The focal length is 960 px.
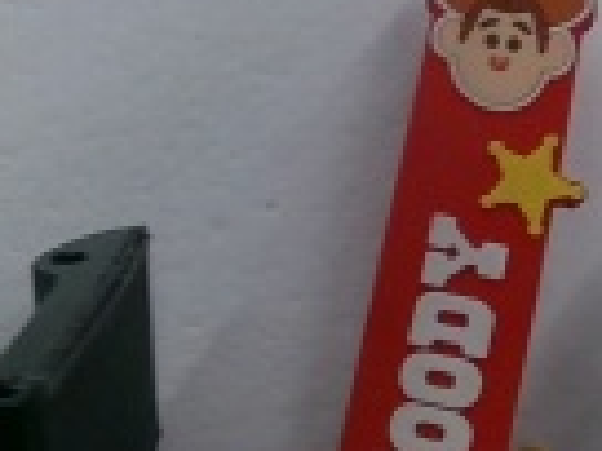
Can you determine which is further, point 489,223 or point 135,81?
point 135,81

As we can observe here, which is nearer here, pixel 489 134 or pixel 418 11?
pixel 489 134

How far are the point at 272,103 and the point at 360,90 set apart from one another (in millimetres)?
11

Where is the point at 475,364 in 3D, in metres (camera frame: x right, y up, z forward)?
(0.017, -0.014, 0.094)

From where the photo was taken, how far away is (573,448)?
0.346 ft

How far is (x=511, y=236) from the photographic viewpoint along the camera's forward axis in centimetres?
9.6

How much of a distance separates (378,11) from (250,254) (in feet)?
0.115

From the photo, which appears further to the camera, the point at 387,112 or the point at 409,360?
the point at 387,112

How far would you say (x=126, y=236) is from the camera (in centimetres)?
9.2

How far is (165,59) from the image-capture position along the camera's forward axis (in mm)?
119

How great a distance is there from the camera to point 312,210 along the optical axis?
0.114 meters

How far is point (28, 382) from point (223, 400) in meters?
0.043

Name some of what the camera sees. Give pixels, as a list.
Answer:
- red rubber Woody keyring strap (458, 364)

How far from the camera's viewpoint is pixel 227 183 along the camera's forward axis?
0.115 metres

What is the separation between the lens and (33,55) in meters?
0.120

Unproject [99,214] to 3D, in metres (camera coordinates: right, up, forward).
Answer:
(-0.024, 0.001, 0.114)

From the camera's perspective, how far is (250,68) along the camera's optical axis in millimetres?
119

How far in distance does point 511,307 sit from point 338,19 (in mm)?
45
